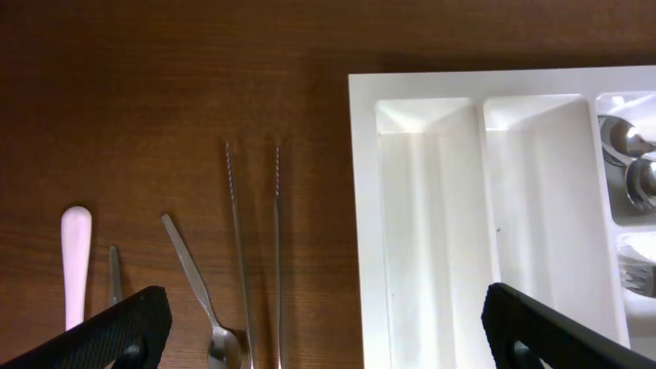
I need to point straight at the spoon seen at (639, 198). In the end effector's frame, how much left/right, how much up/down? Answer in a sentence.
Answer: The in-plane displacement from the gripper axis to the spoon seen at (639, 198) amounts to 23.7 cm right and 4.7 cm down.
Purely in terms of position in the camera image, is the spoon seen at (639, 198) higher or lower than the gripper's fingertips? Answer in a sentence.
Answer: In the camera image, the spoon seen at (639, 198) appears higher than the gripper's fingertips.
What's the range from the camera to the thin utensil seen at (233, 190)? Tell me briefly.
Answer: 27.3 cm.
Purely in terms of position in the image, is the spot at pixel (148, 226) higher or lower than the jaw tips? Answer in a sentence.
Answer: The spot at pixel (148, 226) is higher in the image.
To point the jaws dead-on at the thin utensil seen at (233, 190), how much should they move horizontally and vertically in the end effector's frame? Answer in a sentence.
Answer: To line the gripper up with the thin utensil seen at (233, 190) in its own frame, it should move 7.8 cm left and 5.1 cm down.
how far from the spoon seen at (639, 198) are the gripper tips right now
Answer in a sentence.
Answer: I estimate 28.5 cm.
